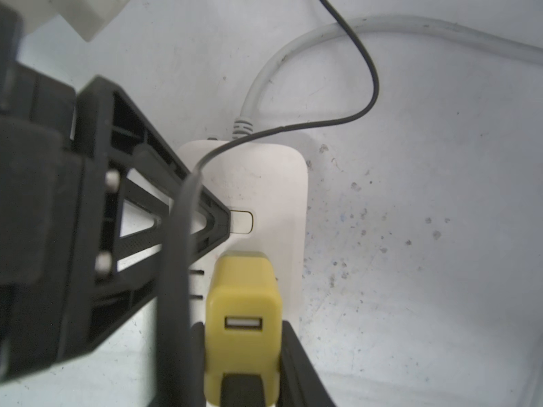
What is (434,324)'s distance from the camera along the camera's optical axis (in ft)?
0.544

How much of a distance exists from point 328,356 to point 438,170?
13.6 centimetres

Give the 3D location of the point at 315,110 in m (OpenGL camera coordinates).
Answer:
(0.027, 0.056, -0.151)

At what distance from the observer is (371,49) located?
0.155 meters

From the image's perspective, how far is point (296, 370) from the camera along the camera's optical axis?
0.070 metres

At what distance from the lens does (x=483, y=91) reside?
0.164 meters

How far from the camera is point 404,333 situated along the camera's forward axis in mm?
164

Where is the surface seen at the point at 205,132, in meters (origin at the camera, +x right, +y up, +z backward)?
(-0.043, 0.043, -0.142)

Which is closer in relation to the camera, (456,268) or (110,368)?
(110,368)

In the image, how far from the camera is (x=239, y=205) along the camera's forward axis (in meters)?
0.118

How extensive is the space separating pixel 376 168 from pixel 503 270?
0.105 m

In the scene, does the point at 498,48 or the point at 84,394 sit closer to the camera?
the point at 84,394

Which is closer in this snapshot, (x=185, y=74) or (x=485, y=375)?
(x=185, y=74)

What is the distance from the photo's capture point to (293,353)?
0.248 ft

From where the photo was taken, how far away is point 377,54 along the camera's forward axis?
0.509 ft

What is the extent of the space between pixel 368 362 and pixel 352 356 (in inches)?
0.43

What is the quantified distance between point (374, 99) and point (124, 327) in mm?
217
